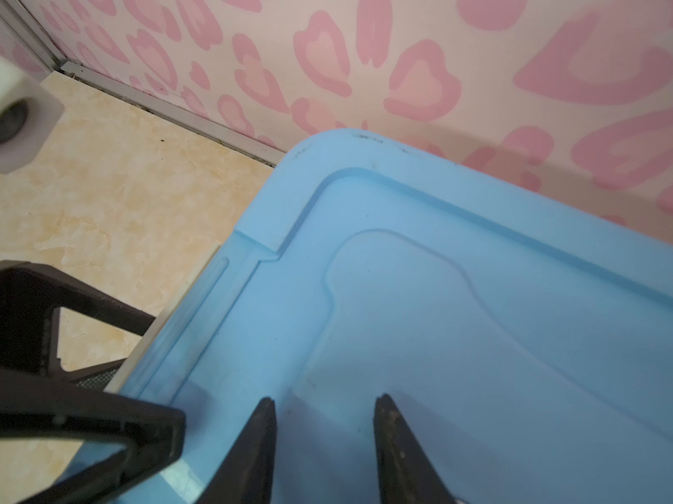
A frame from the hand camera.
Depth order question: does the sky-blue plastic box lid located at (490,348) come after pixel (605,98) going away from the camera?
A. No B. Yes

A

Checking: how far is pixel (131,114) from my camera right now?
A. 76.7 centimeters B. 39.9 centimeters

B

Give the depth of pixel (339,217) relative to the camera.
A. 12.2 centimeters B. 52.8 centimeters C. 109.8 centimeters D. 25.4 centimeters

A

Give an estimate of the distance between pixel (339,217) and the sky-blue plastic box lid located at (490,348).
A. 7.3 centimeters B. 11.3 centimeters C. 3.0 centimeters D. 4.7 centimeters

A

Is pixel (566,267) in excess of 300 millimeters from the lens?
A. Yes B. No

B

